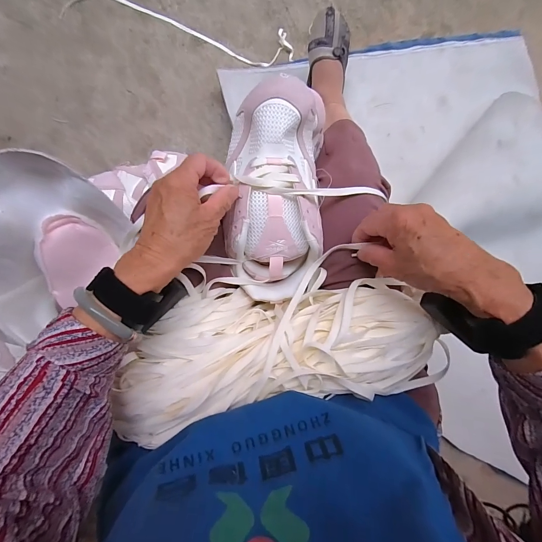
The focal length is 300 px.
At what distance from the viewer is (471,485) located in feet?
2.345

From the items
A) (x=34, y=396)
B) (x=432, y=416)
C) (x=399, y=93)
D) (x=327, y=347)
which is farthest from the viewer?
(x=399, y=93)

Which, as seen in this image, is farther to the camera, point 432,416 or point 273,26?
point 273,26

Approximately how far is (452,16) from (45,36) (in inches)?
39.40

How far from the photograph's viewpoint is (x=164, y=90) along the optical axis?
28.88 inches

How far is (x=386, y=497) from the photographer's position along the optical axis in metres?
0.216

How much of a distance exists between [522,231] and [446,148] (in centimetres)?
27.8

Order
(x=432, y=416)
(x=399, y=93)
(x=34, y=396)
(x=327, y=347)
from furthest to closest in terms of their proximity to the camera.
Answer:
1. (x=399, y=93)
2. (x=432, y=416)
3. (x=327, y=347)
4. (x=34, y=396)

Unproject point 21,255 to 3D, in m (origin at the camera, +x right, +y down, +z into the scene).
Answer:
(-0.264, -0.016, 0.314)

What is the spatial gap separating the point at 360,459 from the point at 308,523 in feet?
0.195

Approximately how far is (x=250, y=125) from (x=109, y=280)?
21.8 centimetres

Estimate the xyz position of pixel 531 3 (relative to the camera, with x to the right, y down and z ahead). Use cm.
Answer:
(66.3, -68.4, 77.7)

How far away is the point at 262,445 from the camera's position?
0.268 m

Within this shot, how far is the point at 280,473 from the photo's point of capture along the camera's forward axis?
24.8cm

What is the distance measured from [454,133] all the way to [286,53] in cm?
44.7

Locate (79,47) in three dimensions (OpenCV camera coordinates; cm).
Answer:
(-47.3, -55.3, 72.8)

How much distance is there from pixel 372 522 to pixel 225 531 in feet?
0.319

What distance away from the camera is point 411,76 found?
71.7 centimetres

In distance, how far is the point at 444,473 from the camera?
266 mm

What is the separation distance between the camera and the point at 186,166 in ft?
0.871

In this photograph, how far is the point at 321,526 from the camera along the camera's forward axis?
0.688ft

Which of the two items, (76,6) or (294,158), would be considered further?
(76,6)

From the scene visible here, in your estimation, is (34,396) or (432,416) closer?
(34,396)
